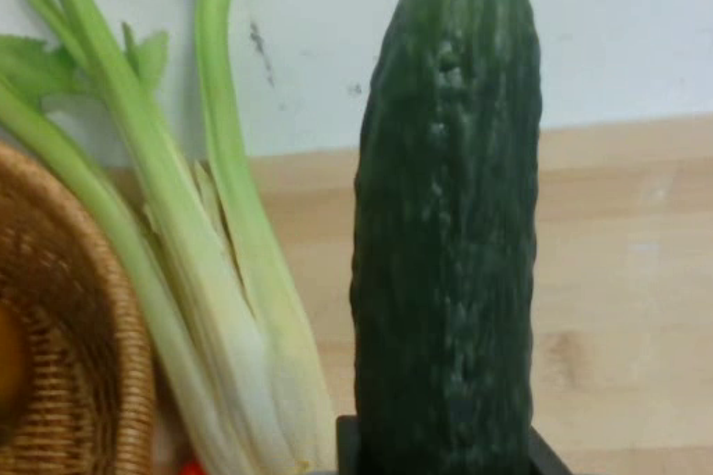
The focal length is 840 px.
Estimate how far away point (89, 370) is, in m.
0.364
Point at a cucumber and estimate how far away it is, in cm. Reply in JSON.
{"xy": [446, 270], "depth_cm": 13.2}
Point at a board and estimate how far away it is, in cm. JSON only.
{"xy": [628, 297], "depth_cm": 35.2}
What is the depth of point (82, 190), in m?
0.376
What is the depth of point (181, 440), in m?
0.353
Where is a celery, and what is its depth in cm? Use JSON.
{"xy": [203, 297], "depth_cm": 33.6}
